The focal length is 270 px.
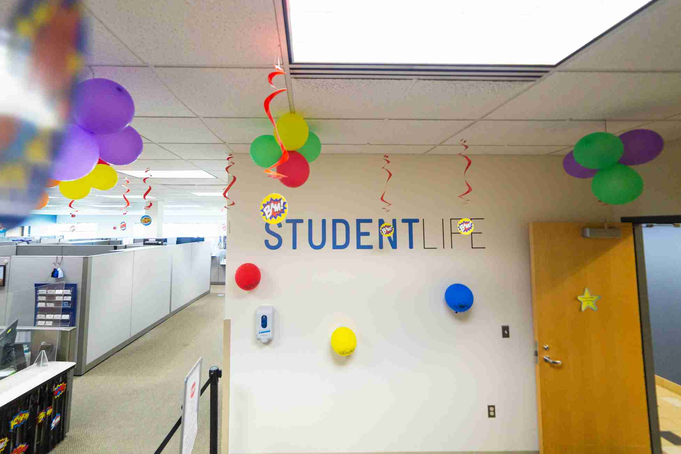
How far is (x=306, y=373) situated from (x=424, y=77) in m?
2.19

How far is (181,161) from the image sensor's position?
100 inches

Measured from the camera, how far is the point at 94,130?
941 mm

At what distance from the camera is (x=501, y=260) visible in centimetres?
229

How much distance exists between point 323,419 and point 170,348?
311cm

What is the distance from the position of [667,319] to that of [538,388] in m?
2.45

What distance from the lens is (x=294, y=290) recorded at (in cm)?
222

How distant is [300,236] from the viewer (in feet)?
7.41

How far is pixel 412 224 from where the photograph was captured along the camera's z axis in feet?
7.54

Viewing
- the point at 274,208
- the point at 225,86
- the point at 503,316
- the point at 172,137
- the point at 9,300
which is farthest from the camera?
the point at 9,300

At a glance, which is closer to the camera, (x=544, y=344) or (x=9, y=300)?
(x=544, y=344)

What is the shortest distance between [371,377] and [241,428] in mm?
1102

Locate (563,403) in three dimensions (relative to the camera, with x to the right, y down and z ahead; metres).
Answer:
(1.74, 1.38, 2.09)

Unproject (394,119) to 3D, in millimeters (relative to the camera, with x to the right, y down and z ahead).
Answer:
(318, -635, 1587)

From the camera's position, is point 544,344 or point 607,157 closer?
point 607,157

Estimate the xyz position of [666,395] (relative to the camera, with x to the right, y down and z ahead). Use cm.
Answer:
(363, 187, 297)

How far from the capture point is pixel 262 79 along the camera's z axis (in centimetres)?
118

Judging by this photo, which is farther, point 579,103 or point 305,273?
point 305,273

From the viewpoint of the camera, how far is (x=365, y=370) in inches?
87.1

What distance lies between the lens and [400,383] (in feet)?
7.27

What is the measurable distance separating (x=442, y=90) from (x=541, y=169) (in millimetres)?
1669

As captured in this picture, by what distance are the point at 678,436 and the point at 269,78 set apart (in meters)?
4.35

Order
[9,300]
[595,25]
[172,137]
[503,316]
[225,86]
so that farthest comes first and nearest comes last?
[9,300]
[503,316]
[172,137]
[225,86]
[595,25]
